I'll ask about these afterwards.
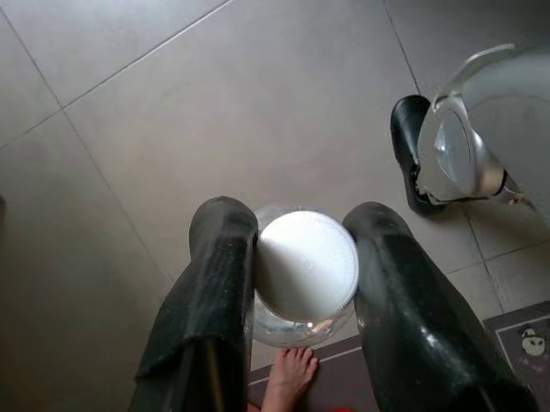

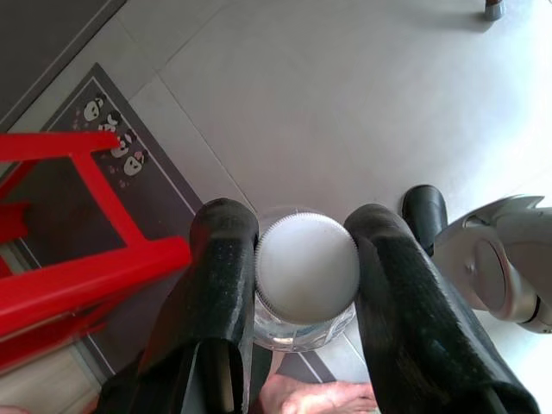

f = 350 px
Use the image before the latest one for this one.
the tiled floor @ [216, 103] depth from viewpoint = 59.8 cm.
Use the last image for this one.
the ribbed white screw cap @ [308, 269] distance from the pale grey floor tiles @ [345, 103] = 58.0 cm.
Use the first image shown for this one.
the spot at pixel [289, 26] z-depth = 55.3 cm.
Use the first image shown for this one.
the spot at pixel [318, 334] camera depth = 9.1 cm.
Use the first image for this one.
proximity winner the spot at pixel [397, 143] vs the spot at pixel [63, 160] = The spot at pixel [397, 143].
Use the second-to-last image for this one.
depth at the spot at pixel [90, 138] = 67.0 cm.
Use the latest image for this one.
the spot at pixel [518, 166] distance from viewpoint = 56.6 cm.
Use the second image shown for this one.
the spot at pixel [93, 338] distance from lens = 86.6 cm.
